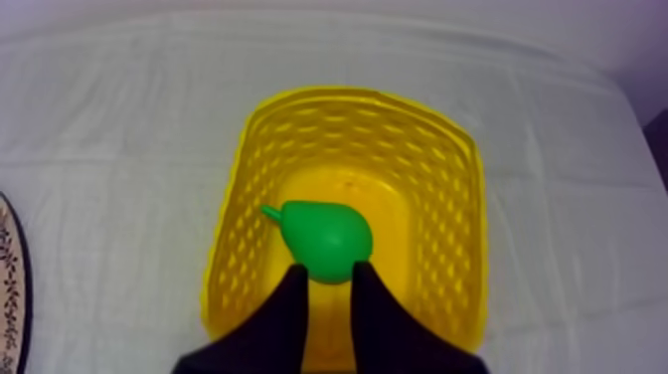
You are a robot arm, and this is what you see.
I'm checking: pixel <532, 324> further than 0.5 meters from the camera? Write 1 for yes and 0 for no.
0
